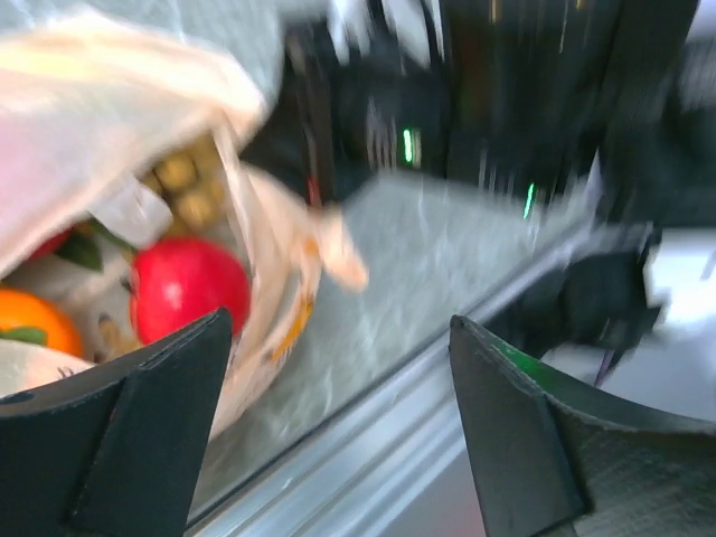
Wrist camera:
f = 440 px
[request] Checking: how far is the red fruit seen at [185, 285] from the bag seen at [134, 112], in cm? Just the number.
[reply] 10.6
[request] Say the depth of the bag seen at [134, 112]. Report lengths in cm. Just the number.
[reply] 25.5
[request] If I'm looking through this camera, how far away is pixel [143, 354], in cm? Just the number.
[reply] 10.3
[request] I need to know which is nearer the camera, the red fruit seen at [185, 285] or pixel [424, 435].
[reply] red fruit seen at [185, 285]
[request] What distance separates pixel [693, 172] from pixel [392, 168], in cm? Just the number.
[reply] 12.0
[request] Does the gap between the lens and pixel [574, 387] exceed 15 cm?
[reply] No
